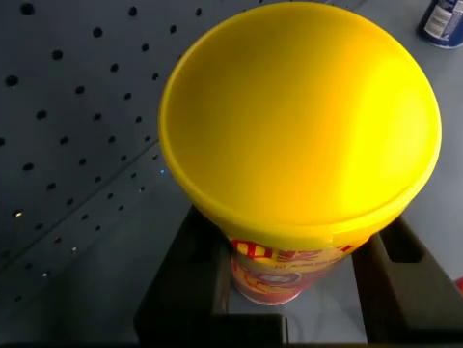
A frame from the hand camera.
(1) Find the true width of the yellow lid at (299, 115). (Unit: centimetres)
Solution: 6 centimetres
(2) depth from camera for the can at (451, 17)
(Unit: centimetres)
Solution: 38 centimetres
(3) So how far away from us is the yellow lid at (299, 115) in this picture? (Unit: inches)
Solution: 3 inches
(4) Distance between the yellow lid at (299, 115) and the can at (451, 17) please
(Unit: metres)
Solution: 0.42 metres
